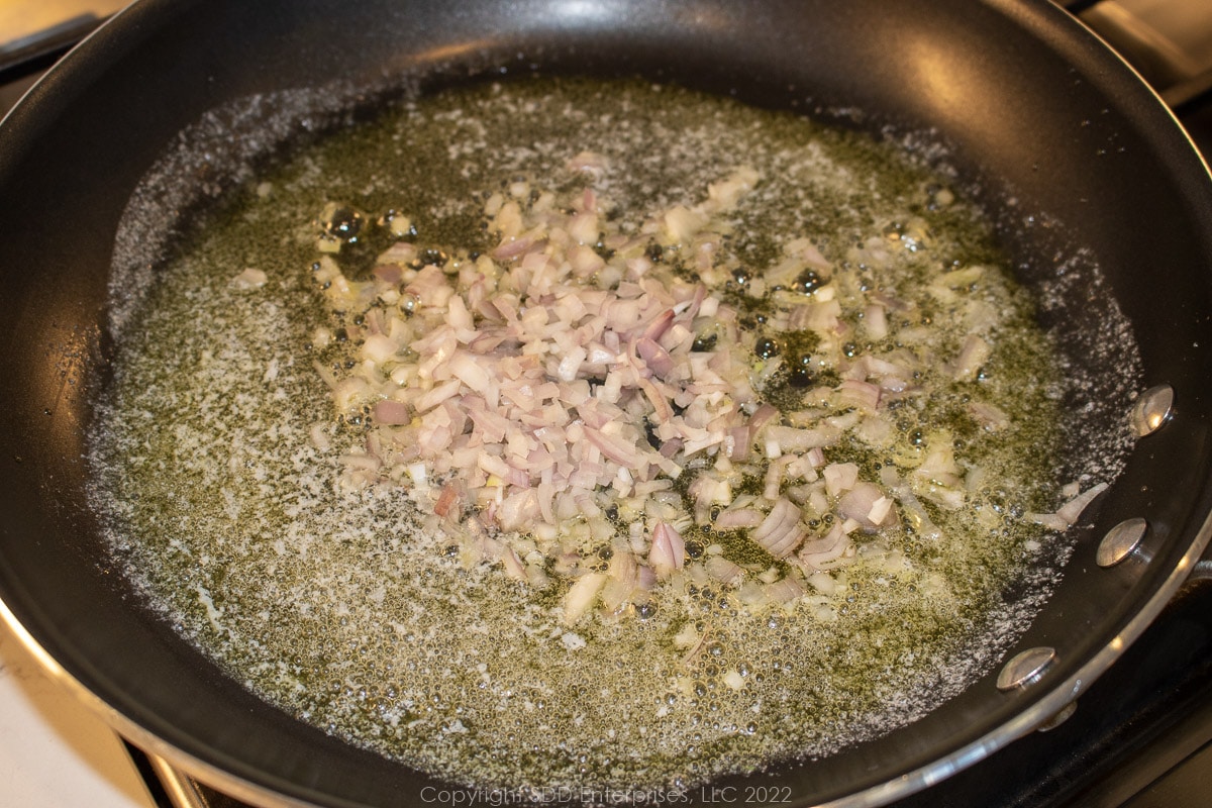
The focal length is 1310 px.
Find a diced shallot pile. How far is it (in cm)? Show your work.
Location: (629, 405)
Edges: (319, 341), (978, 473)
Size in the image = √((978 - 319)² + (473 - 341)²) = 672 px
Real size ≈ 16.5 cm
Depth = focal length · real size / size in the image = 1310 · 16.5 / 672 = 32.2 cm
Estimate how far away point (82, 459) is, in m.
0.318
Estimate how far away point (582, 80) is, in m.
0.398
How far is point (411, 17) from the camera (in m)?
0.396
